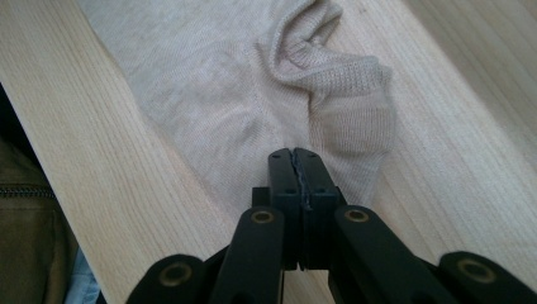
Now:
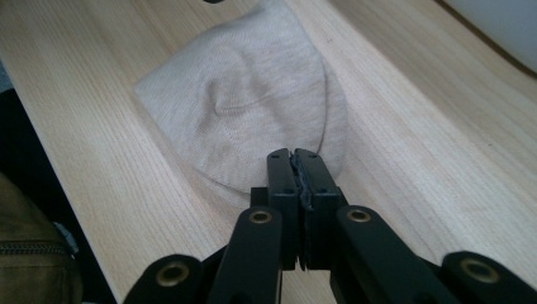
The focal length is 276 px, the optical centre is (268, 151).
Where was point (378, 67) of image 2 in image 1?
[420, 53]
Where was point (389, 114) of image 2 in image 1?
[426, 117]
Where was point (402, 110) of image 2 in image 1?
[443, 113]
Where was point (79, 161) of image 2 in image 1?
[61, 146]
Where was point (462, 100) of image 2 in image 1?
[526, 105]
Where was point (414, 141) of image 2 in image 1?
[452, 153]
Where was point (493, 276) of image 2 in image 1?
on the gripper
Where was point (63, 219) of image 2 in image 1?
hidden
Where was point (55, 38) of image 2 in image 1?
out of view
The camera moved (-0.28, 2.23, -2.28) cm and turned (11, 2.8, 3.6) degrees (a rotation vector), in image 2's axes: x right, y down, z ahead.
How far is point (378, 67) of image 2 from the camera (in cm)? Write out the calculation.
In image 1: (420, 53)
Lens distortion: small
Corrected for the turn = (420, 53) rotated by (-11, -2.8, -3.6) degrees = (392, 103)
Parallax in y = 103 - 67 = 36 px
Pixels from centre = 103 - 151 = -48 px
Depth = (focal length * move down - pixels from centre * move ahead) / parallax = (276 * 2.23 - (-48) * (-2.28)) / 36 = (615.48 - 109.44) / 36 = 506.04 / 36 = 14.1 cm
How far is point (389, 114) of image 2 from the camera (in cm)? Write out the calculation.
In image 1: (426, 117)
Lens distortion: small
Corrected for the turn = (426, 117) rotated by (-11, -2.8, -3.6) degrees = (407, 161)
Parallax in y = 161 - 114 = 47 px
Pixels from centre = 161 - 151 = 10 px
Depth = (focal length * move down - pixels from centre * move ahead) / parallax = (276 * 2.23 - 10 * (-2.28)) / 47 = (615.48 - (-22.8)) / 47 = 638.28 / 47 = 13.6 cm
